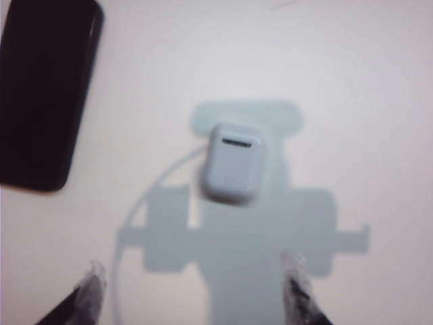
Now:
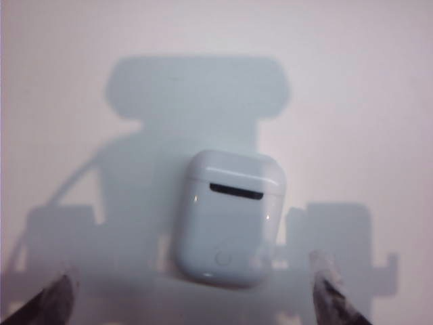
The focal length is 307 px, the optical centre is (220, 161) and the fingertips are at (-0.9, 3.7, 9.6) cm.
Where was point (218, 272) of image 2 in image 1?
[226, 188]
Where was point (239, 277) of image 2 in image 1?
[238, 192]
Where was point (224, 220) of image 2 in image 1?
[229, 159]
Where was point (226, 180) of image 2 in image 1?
[230, 136]
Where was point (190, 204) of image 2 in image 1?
[212, 150]
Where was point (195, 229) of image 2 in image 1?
[214, 164]
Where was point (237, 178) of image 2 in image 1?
[237, 136]
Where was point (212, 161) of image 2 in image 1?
[224, 128]
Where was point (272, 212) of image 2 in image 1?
[256, 155]
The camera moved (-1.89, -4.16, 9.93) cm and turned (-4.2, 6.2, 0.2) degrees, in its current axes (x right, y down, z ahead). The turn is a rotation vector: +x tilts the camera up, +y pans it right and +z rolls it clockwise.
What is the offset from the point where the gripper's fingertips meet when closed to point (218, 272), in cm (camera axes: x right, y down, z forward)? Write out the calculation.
In image 1: (226, 188)
Lens distortion: small
Without the rotation = (226, 188) rotated by (4.2, -6.2, -0.2) degrees = (193, 166)
Parallax in y = 166 − 272 = -106 px
Pixels from centre = 166 − 161 = 5 px
Depth = (focal length × move down − pixels from centre × move ahead) ÷ parallax = (307 × (-4.16) − 5 × 9.93) ÷ (-106) = (-1277.12 − 49.65) ÷ (-106) = -1326.77 ÷ (-106) = 12.5 cm
Right of the camera = (x − centre x) × depth ÷ focal length = (218 − 220) × 12.5 ÷ 307 = -0.1 cm
Down from the camera = (y − centre y) × depth ÷ focal length = (272 − 161) × 12.5 ÷ 307 = 4.5 cm
From the fingertips = (right, down, depth) − fingertips = (-0.1, 4.5, 12.5) − (-0.9, 3.7, 9.6) = (0.8, 0.8, 2.9) cm
Between the fingers? no
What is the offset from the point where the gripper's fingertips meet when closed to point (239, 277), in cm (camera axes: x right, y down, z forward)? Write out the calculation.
In image 1: (238, 192)
Lens distortion: small
Without the rotation = (238, 192) rotated by (4.2, -6.2, -0.2) degrees = (205, 169)
Parallax in y = 169 − 277 = -108 px
Pixels from centre = 169 − 161 = 8 px
Depth = (focal length × move down − pixels from centre × move ahead) ÷ parallax = (307 × (-4.16) − 8 × 9.93) ÷ (-108) = (-1277.12 − 79.44) ÷ (-108) = -1356.56 ÷ (-108) = 12.6 cm
Right of the camera = (x − centre x) × depth ÷ focal length = (239 − 220) × 12.6 ÷ 307 = 0.8 cm
Down from the camera = (y − centre y) × depth ÷ focal length = (277 − 161) × 12.6 ÷ 307 = 4.8 cm
From the fingertips = (right, down, depth) − fingertips = (0.8, 4.8, 12.6) − (-0.9, 3.7, 9.6) = (1.7, 1.1, 3.0) cm
Between the fingers? no
